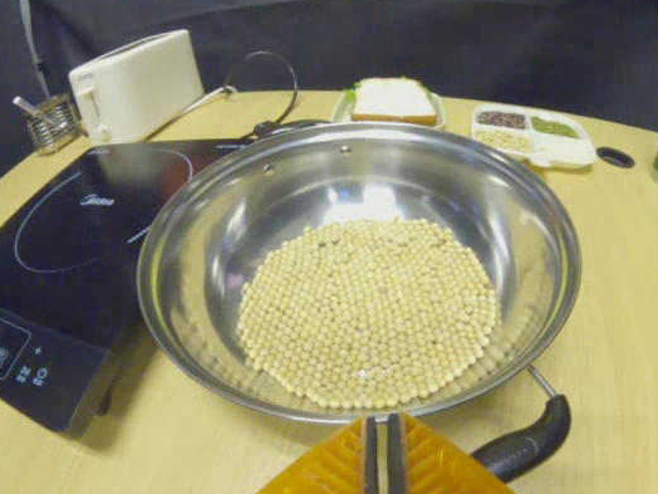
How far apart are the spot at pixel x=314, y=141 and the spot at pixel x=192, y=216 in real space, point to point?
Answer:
Around 13.2 cm, point to point.
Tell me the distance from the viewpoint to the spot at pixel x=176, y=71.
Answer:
Around 61.4 cm.
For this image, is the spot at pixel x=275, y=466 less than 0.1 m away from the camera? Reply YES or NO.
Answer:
NO
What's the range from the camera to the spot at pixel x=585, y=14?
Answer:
51.6 cm from the camera.
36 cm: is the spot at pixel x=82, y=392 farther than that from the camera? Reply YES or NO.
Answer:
NO
